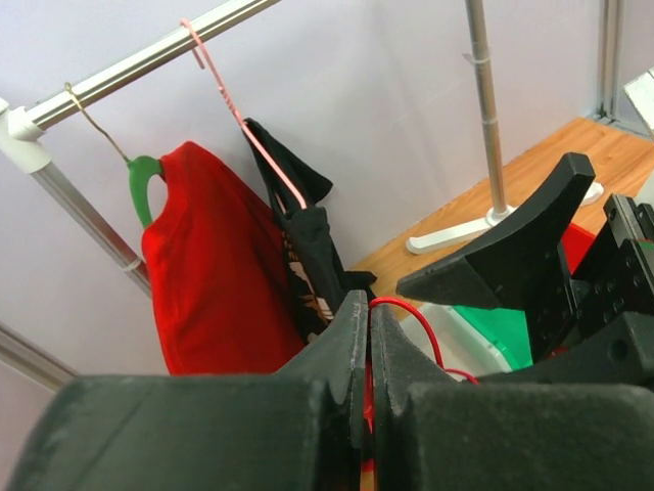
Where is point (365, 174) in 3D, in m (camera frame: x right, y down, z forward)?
(0.072, -0.130, 0.806)

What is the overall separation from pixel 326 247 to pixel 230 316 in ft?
0.507

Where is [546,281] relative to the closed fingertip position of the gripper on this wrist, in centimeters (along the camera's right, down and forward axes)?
(10.4, 0.0, 8.0)

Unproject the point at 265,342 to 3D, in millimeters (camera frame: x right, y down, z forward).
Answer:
(-74, 118, 548)

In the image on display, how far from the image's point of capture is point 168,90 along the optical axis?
613 mm

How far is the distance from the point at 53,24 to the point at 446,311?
24.18 inches

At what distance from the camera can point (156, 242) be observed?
406 millimetres

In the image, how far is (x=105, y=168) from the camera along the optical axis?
0.634 meters

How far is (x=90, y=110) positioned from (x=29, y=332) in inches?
14.11

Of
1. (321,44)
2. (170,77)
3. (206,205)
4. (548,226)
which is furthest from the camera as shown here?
(321,44)

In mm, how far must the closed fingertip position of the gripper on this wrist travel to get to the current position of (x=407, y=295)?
111

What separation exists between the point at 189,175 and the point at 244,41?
22.1cm

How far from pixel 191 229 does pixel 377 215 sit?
0.455 meters

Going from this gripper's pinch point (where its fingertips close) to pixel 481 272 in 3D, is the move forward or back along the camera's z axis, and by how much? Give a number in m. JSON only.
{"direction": "forward", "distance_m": 0.085}

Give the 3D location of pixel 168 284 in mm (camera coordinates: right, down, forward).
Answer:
(-134, 34, 390)

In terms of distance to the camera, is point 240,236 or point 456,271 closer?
point 456,271

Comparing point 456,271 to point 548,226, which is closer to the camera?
point 548,226

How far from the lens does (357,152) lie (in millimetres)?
776

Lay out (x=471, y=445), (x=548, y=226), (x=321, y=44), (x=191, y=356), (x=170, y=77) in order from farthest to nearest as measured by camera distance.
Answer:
(x=321, y=44) > (x=170, y=77) > (x=191, y=356) > (x=548, y=226) > (x=471, y=445)

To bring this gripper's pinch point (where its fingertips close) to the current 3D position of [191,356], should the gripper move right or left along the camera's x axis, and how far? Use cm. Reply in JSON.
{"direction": "left", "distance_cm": 12.4}

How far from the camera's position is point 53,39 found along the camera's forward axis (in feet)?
1.783

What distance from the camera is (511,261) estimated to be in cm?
22.5

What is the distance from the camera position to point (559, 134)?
0.939 m

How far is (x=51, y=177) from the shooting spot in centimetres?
41.1

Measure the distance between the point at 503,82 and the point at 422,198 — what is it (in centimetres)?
27.3

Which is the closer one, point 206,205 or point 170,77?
point 206,205

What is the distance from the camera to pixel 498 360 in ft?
1.853
